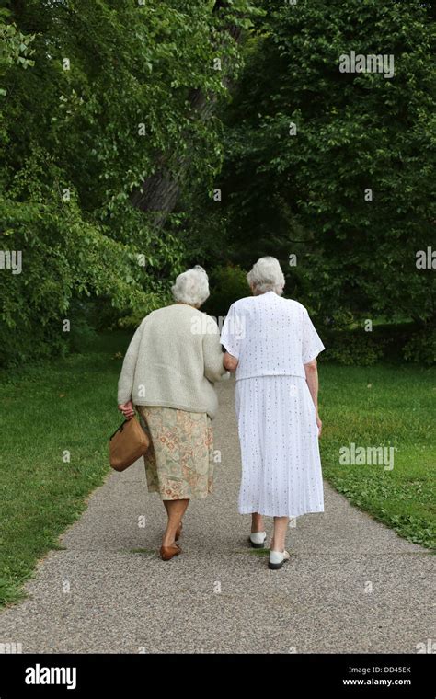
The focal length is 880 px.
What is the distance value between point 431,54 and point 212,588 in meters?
15.7

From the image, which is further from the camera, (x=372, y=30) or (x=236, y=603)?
(x=372, y=30)

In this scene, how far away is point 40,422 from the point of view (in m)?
11.9

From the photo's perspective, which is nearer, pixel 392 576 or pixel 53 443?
pixel 392 576

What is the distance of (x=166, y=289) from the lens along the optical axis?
14172mm

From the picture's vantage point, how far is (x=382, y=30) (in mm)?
17812

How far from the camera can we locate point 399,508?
7.03 meters

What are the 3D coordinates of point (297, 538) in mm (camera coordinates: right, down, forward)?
(570, 1354, 6277)

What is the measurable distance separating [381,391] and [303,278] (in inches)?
252

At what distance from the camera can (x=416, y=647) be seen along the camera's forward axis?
4156 millimetres

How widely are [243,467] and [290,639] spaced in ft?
5.13

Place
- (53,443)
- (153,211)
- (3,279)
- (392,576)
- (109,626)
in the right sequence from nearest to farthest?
(109,626) < (392,576) < (53,443) < (3,279) < (153,211)

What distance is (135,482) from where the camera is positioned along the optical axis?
27.6 ft

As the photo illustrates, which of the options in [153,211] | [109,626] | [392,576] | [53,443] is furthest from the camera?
[153,211]

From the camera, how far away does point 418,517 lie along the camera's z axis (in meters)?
6.71

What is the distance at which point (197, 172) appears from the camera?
15.0 meters

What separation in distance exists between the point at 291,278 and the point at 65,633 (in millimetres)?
19696

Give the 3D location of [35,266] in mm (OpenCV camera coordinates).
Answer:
(-2452, -1118, 11766)

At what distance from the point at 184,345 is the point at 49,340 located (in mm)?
13778

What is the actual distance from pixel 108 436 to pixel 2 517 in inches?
158

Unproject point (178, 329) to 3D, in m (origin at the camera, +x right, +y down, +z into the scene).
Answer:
(-0.25, -0.13, 5.66)

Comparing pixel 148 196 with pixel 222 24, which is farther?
pixel 148 196

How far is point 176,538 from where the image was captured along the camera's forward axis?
6.14m
